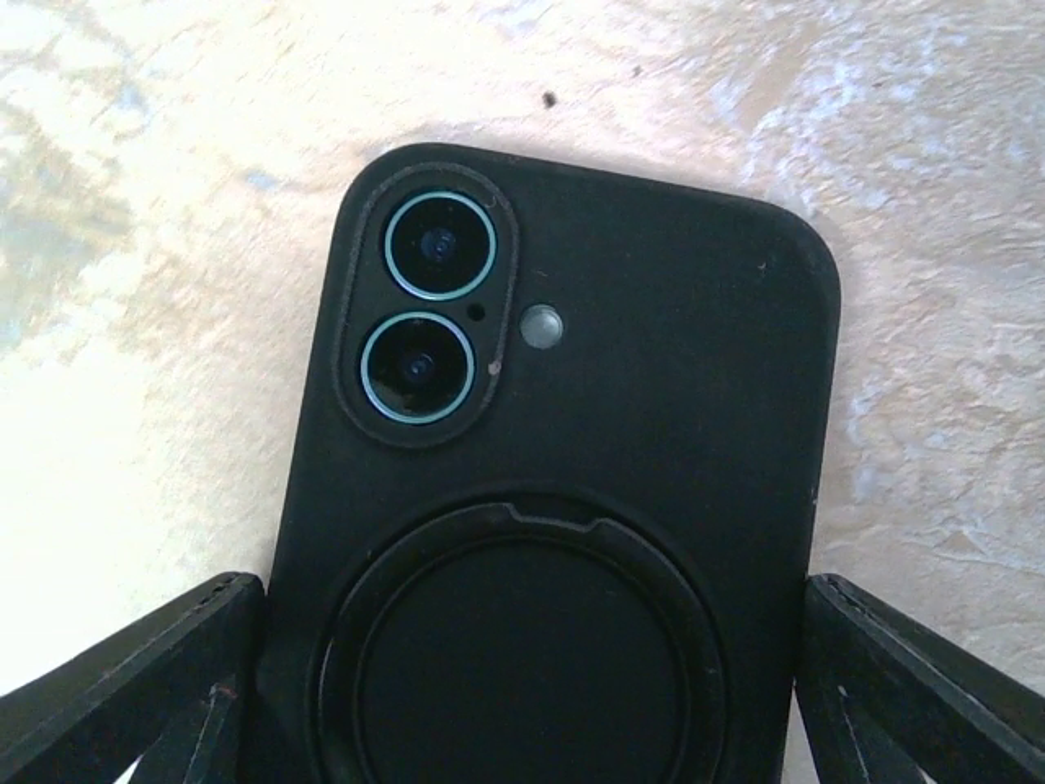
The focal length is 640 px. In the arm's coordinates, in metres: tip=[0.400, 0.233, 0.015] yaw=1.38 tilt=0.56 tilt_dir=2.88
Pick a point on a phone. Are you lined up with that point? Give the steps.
Phone: at (539, 570)
Where the gripper would land: (527, 611)
Error right in the image: about 0.002 m
Error up in the image: about 0.007 m
Image right, in the arm's axes = (cos(yaw), sin(yaw)) = (cos(1.38), sin(1.38)) = (0.190, 0.982)
Image up, in the arm's axes = (-sin(yaw), cos(yaw)) = (-0.982, 0.190)
Move = error right * image right + error up * image up = 0.002 * (0.190, 0.982) + 0.007 * (-0.982, 0.190) = (-0.006, 0.003) m
New position = tip + move = (0.400, 0.233) + (-0.006, 0.003) = (0.394, 0.236) m
Length of the move = sqrt((-0.006)^2 + 0.003^2) = 0.007 m
Lined up (within 0.02 m)? 0.007 < 0.02, so yes
